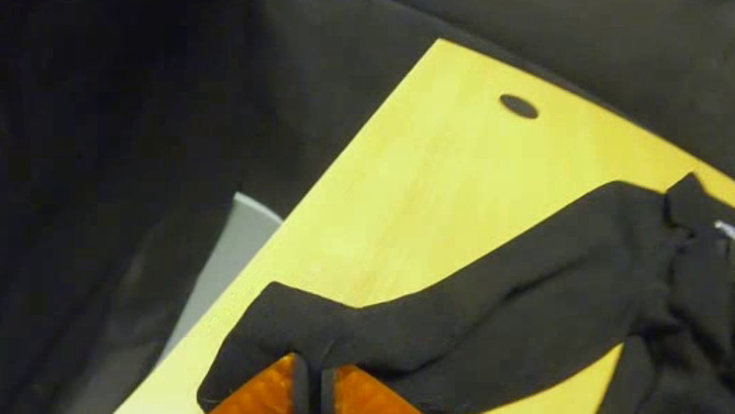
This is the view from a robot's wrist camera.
Ranking the point at [522, 167] and the point at [467, 354] by depth, the farther comes out as the point at [522, 167].
Out of the point at [494, 340] and the point at [166, 64], the one further from the camera is the point at [166, 64].
In the comparison between the point at [539, 317] and the point at [137, 395], the closer to the camera is the point at [137, 395].
